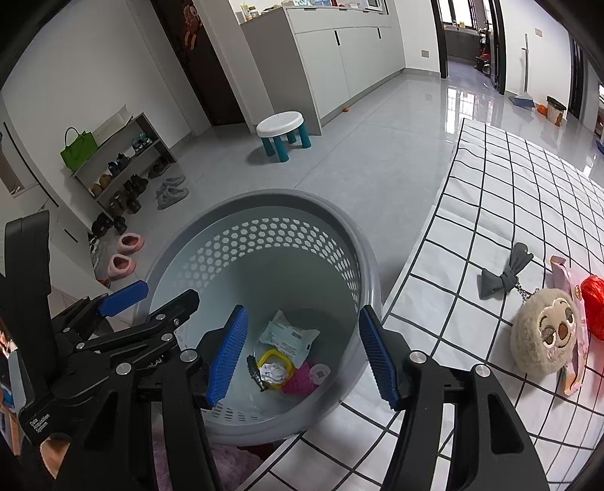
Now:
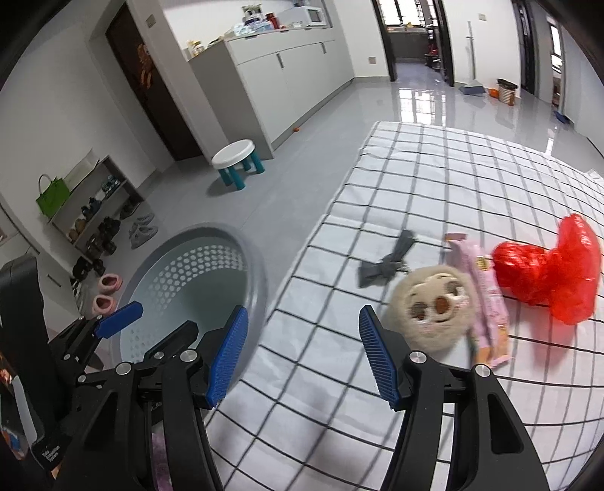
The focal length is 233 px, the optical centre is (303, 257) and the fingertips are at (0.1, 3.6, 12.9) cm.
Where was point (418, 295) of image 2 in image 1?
[548, 318]
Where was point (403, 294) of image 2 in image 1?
[537, 315]
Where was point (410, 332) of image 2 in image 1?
[539, 355]
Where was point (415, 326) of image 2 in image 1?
[544, 350]
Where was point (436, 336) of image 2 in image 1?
[555, 361]
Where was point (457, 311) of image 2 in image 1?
[570, 337]
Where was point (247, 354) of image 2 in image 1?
[355, 370]
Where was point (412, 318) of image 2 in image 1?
[543, 341]
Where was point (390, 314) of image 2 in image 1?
[525, 335]
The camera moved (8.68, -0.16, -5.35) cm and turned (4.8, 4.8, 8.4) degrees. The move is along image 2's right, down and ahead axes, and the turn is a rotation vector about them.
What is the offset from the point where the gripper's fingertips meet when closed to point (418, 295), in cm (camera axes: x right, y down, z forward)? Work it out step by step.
In image 1: (548, 318)
Lens distortion: too large to triangulate
Depth by eye ≈ 15.1 cm
Right of the camera ≈ 8.3 cm
Down from the camera ≈ 2.7 cm
From the fingertips = (right, down, depth) - fingertips = (8.3, 2.7, 15.1) - (0.1, 3.6, 12.9) = (8.2, -0.9, 2.2) cm
Would the fingertips close on that exact spot? no
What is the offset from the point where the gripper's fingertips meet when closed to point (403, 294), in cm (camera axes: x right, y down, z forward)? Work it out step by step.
In image 1: (537, 315)
Lens distortion: too large to triangulate
Depth by eye ≈ 15.8 cm
Right of the camera ≈ 7.3 cm
Down from the camera ≈ 2.7 cm
From the fingertips = (right, down, depth) - fingertips = (7.3, 2.7, 15.8) - (0.1, 3.6, 12.9) = (7.2, -0.9, 2.9) cm
Would the fingertips close on that exact spot? no
